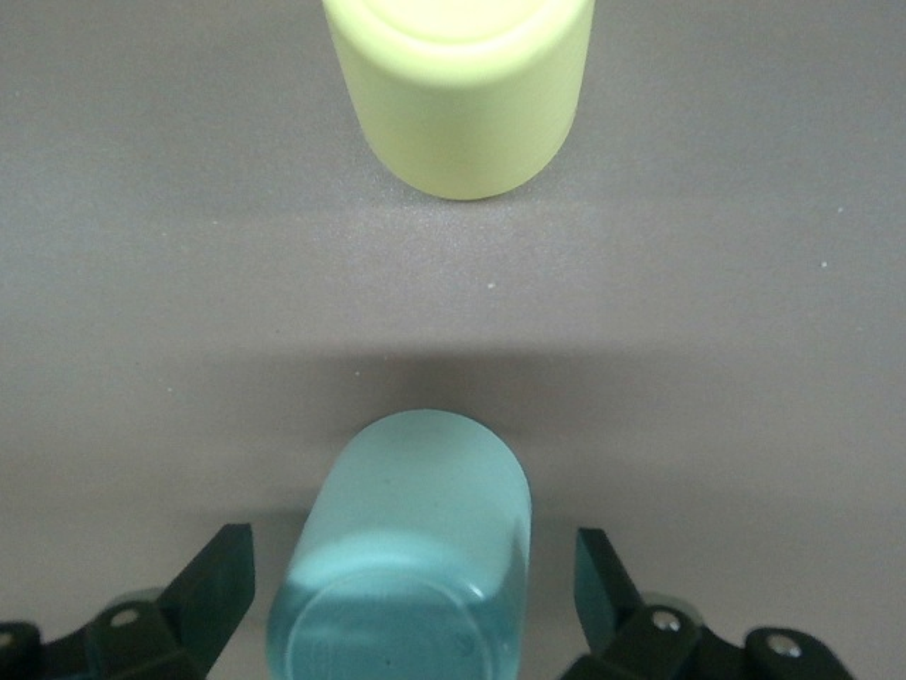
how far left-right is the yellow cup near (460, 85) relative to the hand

0.4 inches to the right.

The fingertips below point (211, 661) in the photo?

No.

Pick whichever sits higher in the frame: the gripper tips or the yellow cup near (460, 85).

The yellow cup near (460, 85).

